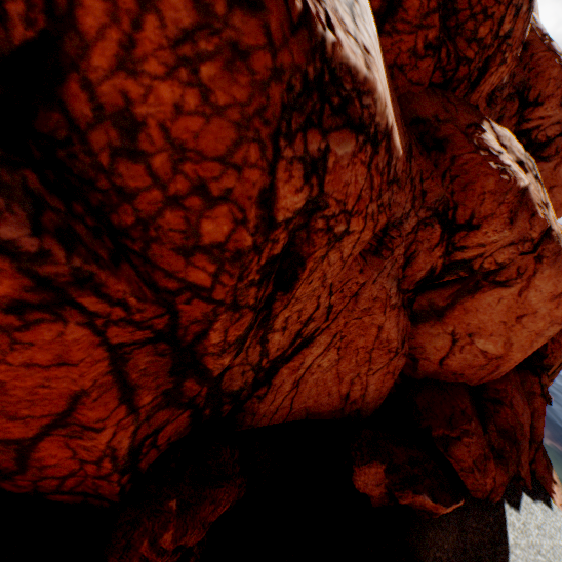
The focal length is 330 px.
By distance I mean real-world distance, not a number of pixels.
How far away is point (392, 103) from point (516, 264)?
13229mm

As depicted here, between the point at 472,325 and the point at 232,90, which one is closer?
the point at 232,90

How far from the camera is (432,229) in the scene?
1407cm

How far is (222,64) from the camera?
4666 mm

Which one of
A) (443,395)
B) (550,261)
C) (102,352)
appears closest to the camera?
(102,352)

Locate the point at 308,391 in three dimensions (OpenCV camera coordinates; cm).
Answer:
(110, 443, 1286)

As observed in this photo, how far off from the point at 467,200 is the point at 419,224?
236cm

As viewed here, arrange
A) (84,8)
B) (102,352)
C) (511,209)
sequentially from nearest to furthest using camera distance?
(84,8) < (102,352) < (511,209)

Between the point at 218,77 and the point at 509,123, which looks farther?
the point at 509,123

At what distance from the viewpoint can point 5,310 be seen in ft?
15.1

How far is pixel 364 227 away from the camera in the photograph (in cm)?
828

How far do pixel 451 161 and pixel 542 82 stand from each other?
601 inches

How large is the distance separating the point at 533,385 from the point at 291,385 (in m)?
24.5

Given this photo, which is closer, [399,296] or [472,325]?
[399,296]

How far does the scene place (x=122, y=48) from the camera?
4.48m

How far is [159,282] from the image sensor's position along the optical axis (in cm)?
541

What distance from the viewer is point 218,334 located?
21.3ft

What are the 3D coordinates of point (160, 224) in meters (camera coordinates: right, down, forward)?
(-1.90, -0.89, 5.33)

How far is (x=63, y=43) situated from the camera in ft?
14.4

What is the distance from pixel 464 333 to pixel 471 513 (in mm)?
9291

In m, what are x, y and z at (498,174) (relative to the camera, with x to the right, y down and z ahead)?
(9.05, -4.37, 13.55)

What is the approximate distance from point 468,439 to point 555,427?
31.9 metres

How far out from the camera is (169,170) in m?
5.06
